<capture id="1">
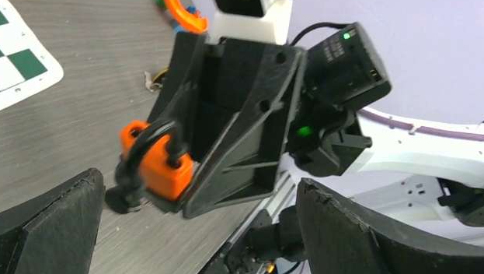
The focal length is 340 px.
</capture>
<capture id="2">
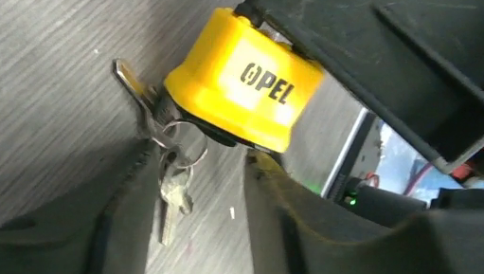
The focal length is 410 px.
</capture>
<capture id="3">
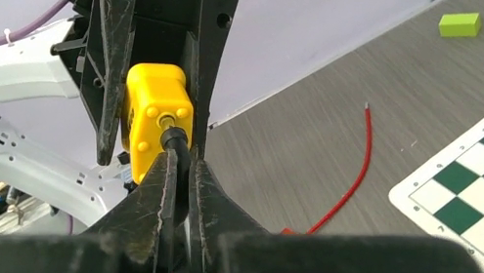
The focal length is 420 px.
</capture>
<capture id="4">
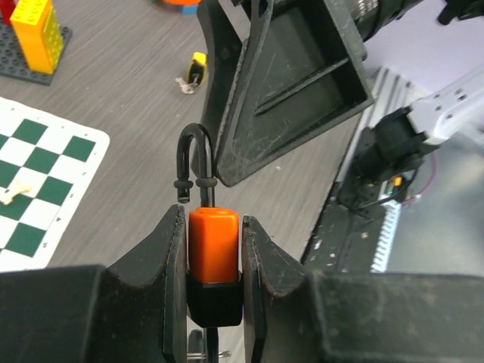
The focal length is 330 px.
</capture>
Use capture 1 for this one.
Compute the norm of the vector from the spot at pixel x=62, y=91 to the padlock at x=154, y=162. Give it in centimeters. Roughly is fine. approximately 34 cm
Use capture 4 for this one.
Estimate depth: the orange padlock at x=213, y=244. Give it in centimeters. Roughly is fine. approximately 12 cm
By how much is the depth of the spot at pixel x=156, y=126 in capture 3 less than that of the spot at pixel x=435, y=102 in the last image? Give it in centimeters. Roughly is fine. 30 cm
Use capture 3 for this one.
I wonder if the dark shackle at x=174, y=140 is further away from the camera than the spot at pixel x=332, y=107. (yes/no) no
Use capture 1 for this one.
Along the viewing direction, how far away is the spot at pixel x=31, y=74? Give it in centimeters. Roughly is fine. approximately 40 cm
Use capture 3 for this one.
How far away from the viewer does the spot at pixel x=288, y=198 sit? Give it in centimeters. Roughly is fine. approximately 63 cm
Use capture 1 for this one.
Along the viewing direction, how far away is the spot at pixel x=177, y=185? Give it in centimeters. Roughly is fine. approximately 17 cm
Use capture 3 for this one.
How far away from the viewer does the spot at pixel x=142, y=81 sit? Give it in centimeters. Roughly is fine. approximately 18 cm
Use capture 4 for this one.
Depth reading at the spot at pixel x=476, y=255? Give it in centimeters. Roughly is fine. approximately 62 cm
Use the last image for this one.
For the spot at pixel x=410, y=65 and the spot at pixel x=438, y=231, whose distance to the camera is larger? the spot at pixel x=410, y=65
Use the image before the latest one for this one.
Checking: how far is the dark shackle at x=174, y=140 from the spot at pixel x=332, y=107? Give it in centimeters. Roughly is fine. approximately 58 cm
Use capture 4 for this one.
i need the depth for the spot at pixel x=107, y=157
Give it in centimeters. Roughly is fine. approximately 48 cm
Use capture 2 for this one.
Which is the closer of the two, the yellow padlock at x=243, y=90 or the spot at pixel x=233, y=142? the yellow padlock at x=243, y=90
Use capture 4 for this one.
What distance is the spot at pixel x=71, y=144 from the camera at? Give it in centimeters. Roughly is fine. approximately 47 cm
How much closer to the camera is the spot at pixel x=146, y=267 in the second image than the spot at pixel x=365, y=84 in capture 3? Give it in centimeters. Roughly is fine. 55 cm
